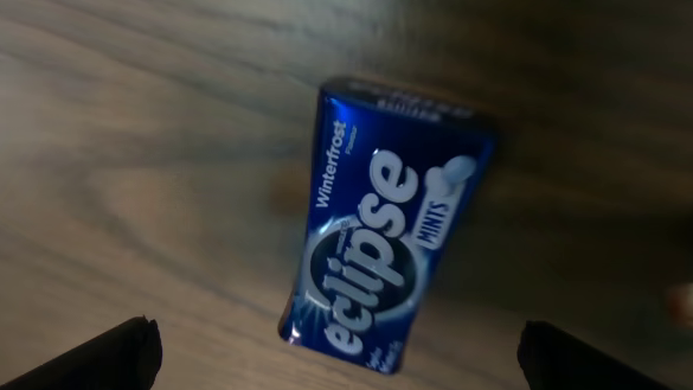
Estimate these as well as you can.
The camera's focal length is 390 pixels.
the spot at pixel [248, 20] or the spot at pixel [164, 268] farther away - The spot at pixel [164, 268].
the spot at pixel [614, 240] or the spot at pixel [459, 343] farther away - The spot at pixel [459, 343].
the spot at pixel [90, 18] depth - 4.3 in.
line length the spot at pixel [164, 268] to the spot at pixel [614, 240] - 5.8 in.
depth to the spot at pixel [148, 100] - 4.6 in.
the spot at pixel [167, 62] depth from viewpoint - 4.3 in.
